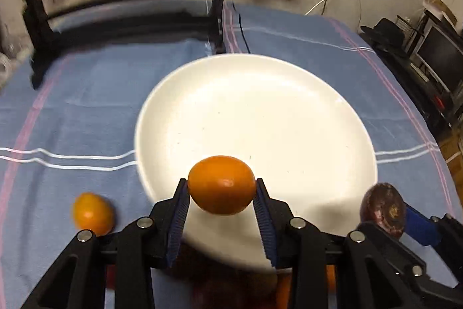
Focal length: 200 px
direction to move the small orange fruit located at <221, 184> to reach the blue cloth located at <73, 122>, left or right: left
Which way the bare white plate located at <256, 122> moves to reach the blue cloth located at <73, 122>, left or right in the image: left.
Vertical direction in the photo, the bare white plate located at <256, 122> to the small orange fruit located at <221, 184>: down.
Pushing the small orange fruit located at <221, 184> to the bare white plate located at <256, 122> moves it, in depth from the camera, farther
